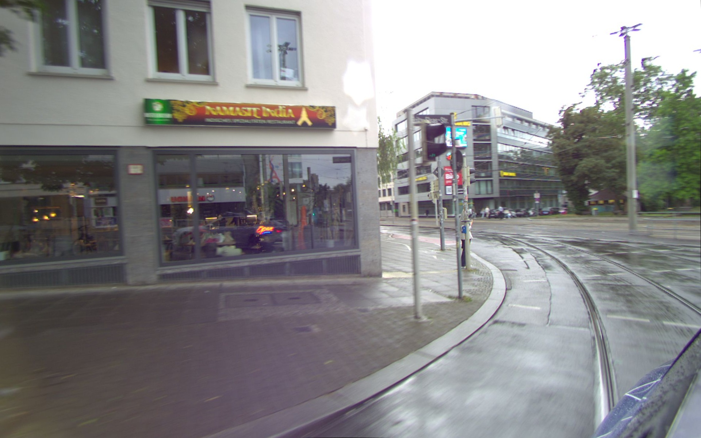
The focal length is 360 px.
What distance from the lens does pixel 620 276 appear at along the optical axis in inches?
341

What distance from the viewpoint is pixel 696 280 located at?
26.0 feet

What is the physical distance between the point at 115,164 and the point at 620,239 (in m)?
21.4

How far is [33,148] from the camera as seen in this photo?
22.3ft

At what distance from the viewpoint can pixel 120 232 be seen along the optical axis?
7.24 meters

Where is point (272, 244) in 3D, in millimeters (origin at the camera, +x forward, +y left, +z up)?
(8430, 1702, -660)

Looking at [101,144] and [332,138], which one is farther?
[332,138]

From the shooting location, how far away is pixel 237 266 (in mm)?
7986

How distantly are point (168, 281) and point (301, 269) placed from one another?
2.82 meters

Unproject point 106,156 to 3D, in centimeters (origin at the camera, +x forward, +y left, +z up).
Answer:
(774, 510, 120)

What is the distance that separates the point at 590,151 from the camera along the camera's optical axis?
4262 cm

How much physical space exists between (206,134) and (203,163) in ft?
5.00

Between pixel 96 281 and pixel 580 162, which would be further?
pixel 580 162

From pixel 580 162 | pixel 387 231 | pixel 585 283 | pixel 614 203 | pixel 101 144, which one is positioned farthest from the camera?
pixel 614 203

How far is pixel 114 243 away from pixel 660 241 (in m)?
20.9

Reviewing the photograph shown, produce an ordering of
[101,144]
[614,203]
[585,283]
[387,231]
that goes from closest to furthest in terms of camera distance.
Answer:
[101,144] < [585,283] < [387,231] < [614,203]

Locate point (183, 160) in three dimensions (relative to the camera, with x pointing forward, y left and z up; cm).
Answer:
(843, 378, 123)

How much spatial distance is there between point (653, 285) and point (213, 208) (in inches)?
733

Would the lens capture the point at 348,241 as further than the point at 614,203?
No

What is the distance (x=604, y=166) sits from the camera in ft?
136

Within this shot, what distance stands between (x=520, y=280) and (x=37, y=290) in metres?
10.2

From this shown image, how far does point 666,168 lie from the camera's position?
35.5m

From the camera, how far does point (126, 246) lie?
7291 mm
